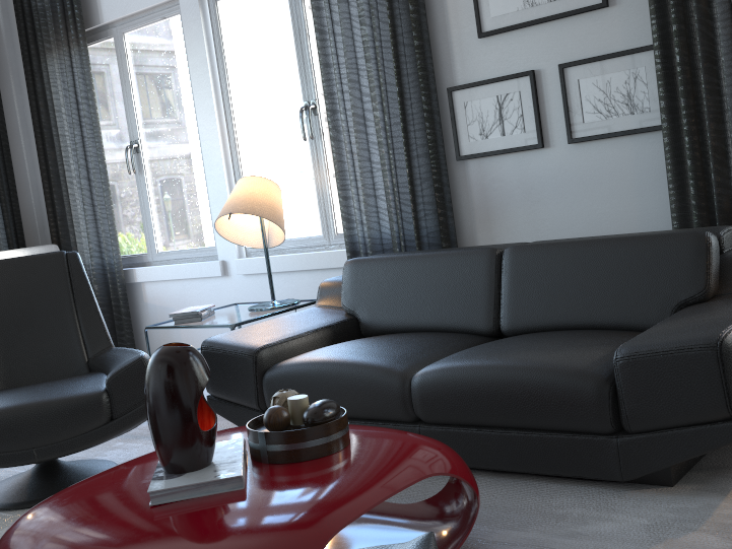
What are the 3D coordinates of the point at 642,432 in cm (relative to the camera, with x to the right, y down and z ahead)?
(71, 41, 231)

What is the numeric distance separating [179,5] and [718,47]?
9.82 feet

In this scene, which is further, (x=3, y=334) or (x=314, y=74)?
(x=314, y=74)

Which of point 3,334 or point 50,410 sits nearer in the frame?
point 50,410

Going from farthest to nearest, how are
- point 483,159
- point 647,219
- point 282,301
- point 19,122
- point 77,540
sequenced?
point 19,122
point 282,301
point 483,159
point 647,219
point 77,540

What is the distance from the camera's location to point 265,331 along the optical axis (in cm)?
336

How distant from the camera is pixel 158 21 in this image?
512 cm

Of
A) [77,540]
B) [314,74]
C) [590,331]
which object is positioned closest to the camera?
[77,540]

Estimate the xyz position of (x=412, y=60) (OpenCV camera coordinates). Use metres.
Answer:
(0.21, -0.96, 4.00)

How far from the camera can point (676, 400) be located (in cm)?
222

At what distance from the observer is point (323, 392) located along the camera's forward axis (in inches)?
115

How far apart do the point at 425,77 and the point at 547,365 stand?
6.20ft

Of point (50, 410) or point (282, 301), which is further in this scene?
point (282, 301)

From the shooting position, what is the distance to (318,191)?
15.0ft

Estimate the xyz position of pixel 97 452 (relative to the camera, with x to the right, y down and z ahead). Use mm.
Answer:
(-1069, 708, 3626)

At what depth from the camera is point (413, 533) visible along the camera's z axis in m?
2.26

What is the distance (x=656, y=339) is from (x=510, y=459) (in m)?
0.56

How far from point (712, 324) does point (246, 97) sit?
10.3 ft

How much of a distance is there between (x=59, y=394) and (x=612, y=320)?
1.82m

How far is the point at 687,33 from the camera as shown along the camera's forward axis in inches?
127

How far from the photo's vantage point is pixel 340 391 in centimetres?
288

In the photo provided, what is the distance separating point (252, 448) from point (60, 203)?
161 inches

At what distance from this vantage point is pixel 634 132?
11.4 feet
